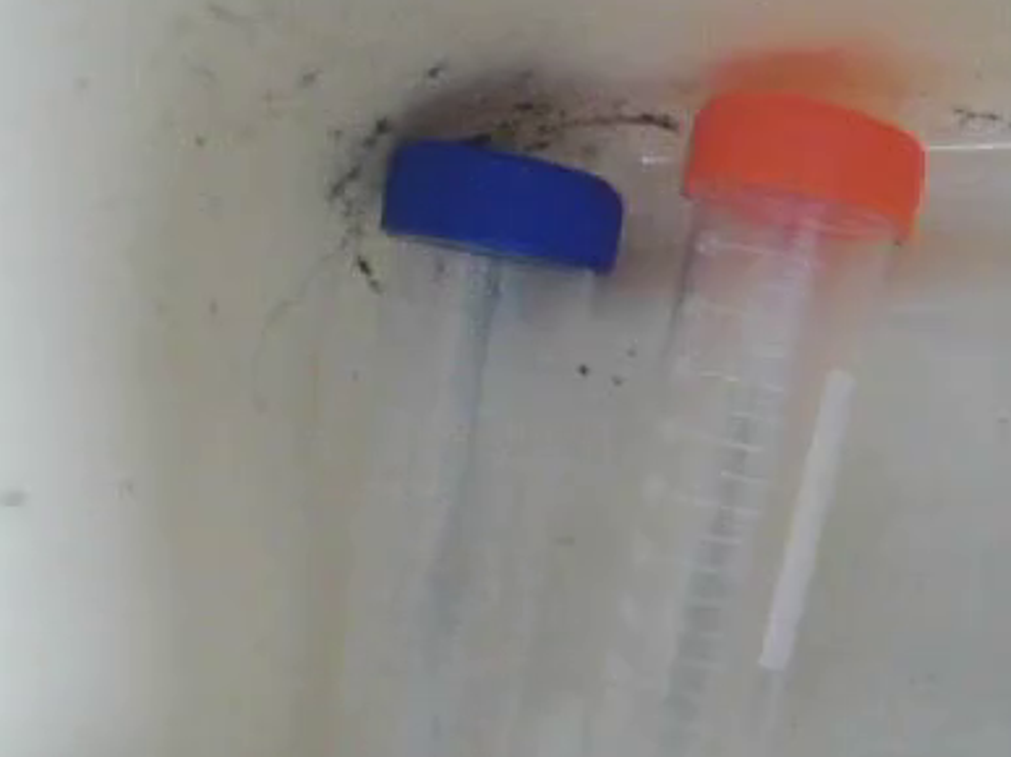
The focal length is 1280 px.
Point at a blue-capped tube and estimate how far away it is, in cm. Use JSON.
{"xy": [500, 204], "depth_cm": 18.5}
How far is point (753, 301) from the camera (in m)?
0.206
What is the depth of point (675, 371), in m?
0.208
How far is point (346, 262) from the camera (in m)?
0.210
